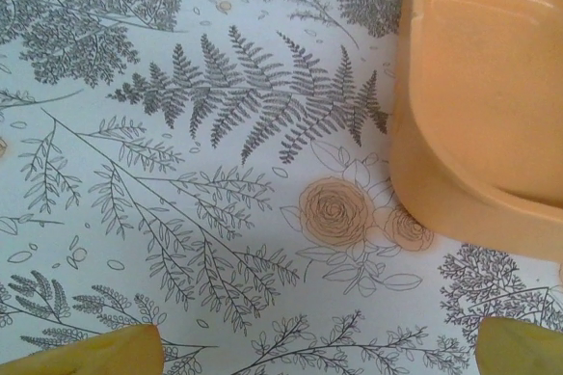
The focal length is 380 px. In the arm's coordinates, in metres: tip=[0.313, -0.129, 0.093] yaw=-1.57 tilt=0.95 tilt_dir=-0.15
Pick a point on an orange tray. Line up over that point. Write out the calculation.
Orange tray: pixel (504, 156)
Going straight down, the gripper lands at: (282, 364)
Gap right in the picture ~ 0.130 m
Gap up in the picture ~ 0.115 m
Picture right, in the arm's axes = (cos(yaw), sin(yaw)) = (cos(-1.57), sin(-1.57)) = (0.001, -1.000)
Picture up, in the arm's axes = (-sin(yaw), cos(yaw)) = (1.000, 0.001)
Move = gap right * picture right + gap up * picture up = 0.130 * (0.001, -1.000) + 0.115 * (1.000, 0.001) = (0.115, -0.130) m
New position = tip + move = (0.313, -0.129) + (0.115, -0.130) = (0.428, -0.259) m
Length of the move = sqrt(0.115**2 + (-0.130)**2) = 0.174 m
Lined up already (within 0.02 m)? 0.174 >= 0.02, so no
